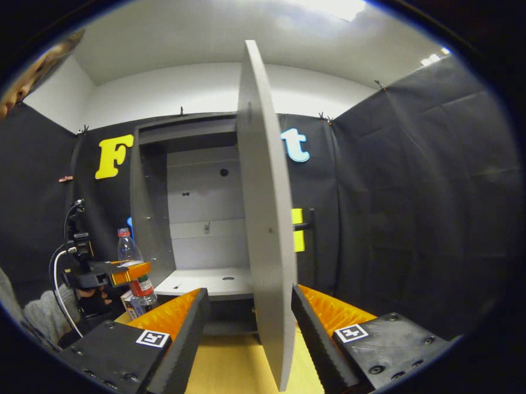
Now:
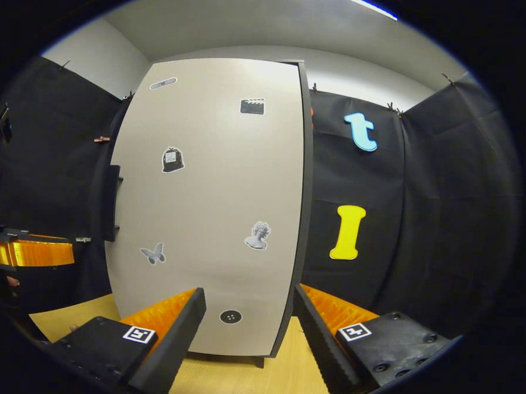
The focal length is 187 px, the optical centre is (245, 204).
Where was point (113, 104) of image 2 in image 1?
[70, 139]
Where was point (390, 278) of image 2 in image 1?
[342, 259]
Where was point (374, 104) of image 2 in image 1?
[306, 116]
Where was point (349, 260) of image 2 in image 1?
[302, 251]
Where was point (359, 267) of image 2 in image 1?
[312, 255]
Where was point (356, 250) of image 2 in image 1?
[304, 242]
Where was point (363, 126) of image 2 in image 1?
[297, 140]
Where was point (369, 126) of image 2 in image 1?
[302, 139]
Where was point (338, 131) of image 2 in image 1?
hidden
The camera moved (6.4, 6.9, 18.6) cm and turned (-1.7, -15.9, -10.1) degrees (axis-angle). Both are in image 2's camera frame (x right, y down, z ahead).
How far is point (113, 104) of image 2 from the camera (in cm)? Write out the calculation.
Match in image 1: (70, 139)
Lens distortion: too large to triangulate
Estimated depth ≈ 87.1 cm
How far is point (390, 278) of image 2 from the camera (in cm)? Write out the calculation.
Match in image 1: (342, 259)
Lens distortion: too large to triangulate
Estimated depth ≈ 71.9 cm
